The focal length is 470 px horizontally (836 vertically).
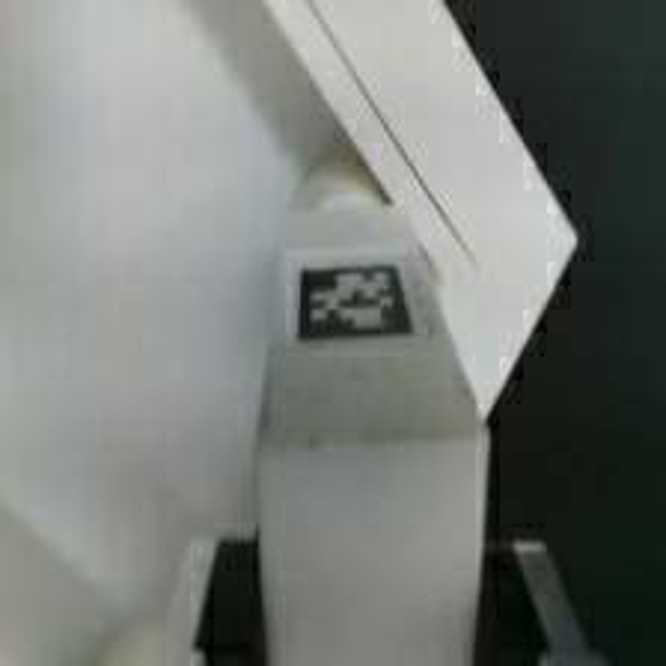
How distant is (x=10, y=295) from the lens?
14.4 cm

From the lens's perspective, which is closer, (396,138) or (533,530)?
(396,138)

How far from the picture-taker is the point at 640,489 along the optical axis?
185 millimetres

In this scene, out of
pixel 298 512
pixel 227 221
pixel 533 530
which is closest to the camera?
pixel 298 512

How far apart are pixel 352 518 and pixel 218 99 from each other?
0.098m

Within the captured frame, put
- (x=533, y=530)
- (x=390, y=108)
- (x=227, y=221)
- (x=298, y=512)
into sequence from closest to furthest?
1. (x=298, y=512)
2. (x=390, y=108)
3. (x=227, y=221)
4. (x=533, y=530)

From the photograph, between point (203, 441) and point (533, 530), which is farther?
point (533, 530)

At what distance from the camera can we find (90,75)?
13.5cm

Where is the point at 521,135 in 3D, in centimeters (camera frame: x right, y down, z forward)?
(5.9, -3.5, 15.2)

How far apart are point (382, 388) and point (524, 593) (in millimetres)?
31

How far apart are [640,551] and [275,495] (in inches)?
7.34

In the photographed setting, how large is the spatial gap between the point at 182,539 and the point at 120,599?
26mm

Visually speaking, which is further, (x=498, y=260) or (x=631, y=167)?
(x=631, y=167)

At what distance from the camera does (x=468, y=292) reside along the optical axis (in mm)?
131

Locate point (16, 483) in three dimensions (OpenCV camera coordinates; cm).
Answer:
(-10.7, 2.9, 15.6)

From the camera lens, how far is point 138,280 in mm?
148

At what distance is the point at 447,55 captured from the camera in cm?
11.8

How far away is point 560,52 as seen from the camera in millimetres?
148

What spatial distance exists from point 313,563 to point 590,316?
0.455 ft

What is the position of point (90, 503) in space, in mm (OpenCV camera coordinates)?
(-84, 34, 161)

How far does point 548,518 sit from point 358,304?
0.441ft

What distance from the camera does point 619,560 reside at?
0.627ft

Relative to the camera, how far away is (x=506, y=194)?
12.7 cm
